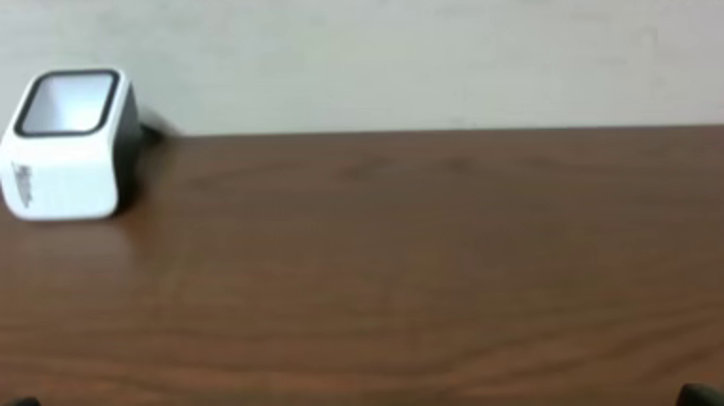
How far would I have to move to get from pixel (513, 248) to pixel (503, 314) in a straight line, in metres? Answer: 0.074
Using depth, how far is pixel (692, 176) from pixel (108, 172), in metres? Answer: 0.472
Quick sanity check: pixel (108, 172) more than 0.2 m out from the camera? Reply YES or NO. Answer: YES
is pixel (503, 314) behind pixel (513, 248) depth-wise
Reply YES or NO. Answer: NO
